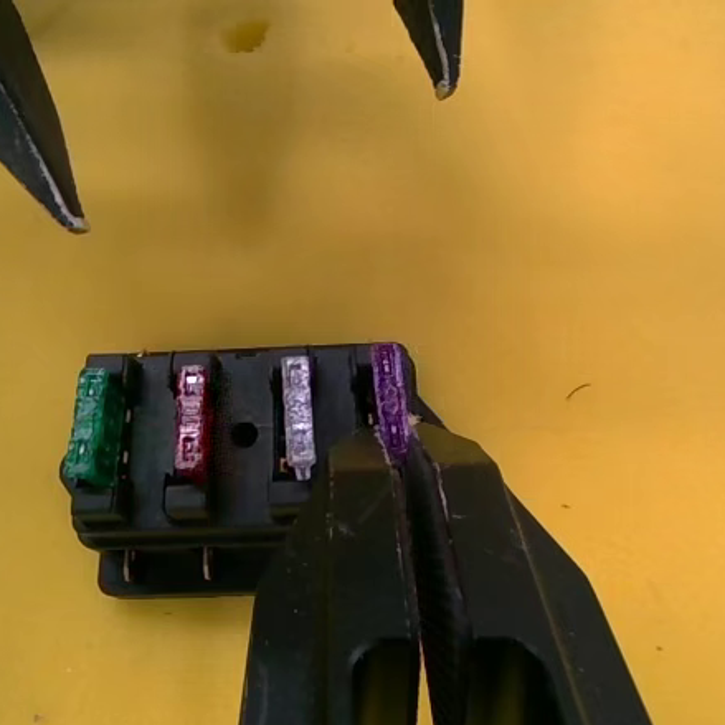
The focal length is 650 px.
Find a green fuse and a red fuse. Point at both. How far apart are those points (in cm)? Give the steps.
Green fuse: at (91, 461), depth ≈ 11.3 cm
Red fuse: at (194, 412), depth ≈ 11.9 cm
Gap in the image plane ≈ 1.9 cm
Depth gap = 11.9 − 11.3 = 0.6 cm
Straight-line distance = √(gap in the image plane² + depth gap²) = √(1.9² + 0.6²) = 2.0 cm
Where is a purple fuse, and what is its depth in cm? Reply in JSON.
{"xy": [388, 372], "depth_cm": 11.2}
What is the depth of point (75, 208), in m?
0.119
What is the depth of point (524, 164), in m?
0.167
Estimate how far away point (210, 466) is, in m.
0.120
